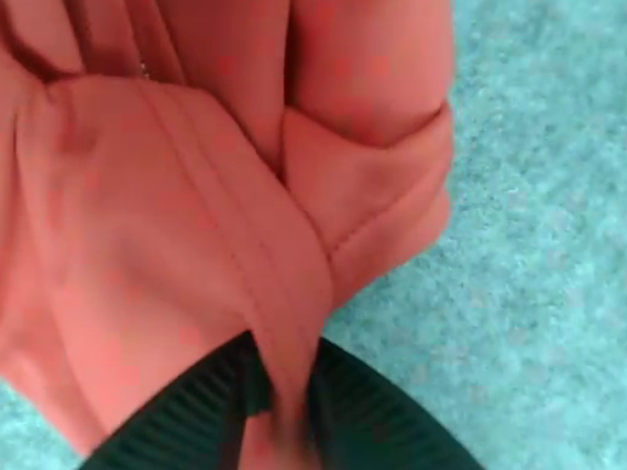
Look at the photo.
Depth of pixel (x=7, y=149) from the viewer? (in meters)
0.149 m
between pixel (x=273, y=177) and pixel (x=569, y=394) which is further from camera
pixel (x=569, y=394)
what is distance of the red shirt at pixel (x=146, y=202) to the camera
(in meters)
0.139 m
Which is at less depth: pixel (x=476, y=433) or pixel (x=462, y=51)?
pixel (x=462, y=51)
